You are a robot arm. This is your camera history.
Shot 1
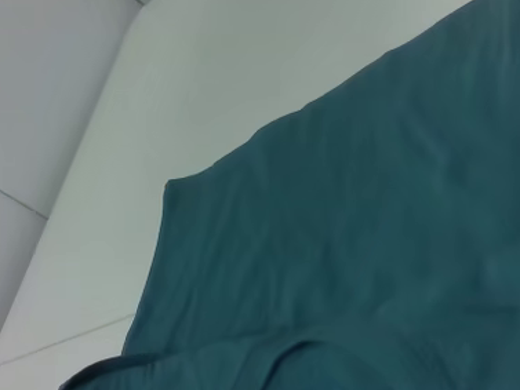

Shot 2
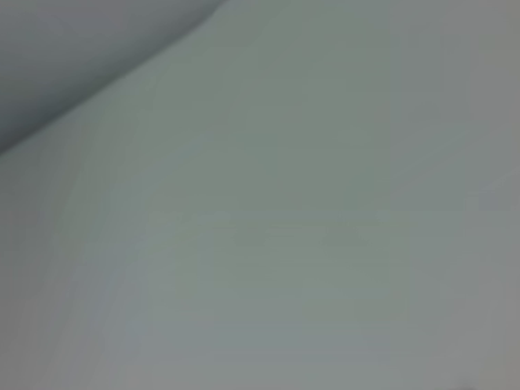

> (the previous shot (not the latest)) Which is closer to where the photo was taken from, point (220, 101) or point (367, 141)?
point (367, 141)
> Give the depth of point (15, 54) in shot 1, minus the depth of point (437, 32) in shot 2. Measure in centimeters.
54.1
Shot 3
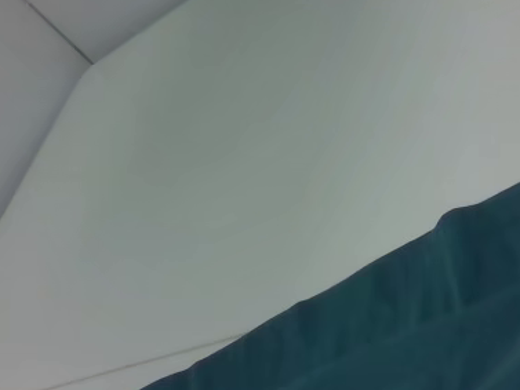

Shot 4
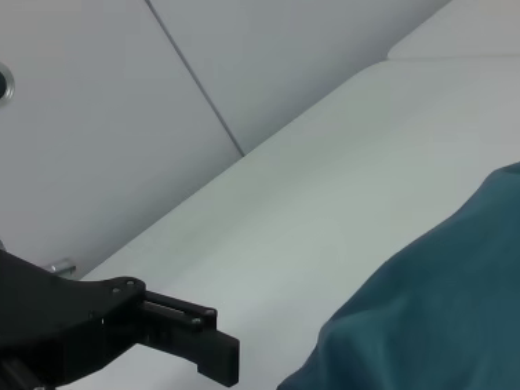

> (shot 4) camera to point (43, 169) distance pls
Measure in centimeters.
82.2
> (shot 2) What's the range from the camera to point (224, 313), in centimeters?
49.4
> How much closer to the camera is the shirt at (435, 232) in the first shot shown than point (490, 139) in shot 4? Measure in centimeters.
12.2
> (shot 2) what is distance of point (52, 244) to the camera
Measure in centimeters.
66.4
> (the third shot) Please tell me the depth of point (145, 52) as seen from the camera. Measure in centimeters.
109.3
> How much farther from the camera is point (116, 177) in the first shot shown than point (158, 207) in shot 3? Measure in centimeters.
20.2
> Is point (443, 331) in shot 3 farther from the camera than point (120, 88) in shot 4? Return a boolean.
False
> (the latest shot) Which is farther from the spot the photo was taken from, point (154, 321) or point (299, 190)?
point (299, 190)
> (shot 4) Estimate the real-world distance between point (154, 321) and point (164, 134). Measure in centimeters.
51.7
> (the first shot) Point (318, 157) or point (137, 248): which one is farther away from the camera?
point (137, 248)
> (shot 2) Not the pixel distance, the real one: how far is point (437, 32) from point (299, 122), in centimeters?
11.2
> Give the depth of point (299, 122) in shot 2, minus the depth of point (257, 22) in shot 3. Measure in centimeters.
-28.2
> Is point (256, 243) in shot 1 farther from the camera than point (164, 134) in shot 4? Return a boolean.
False
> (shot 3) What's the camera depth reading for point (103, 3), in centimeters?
114.8
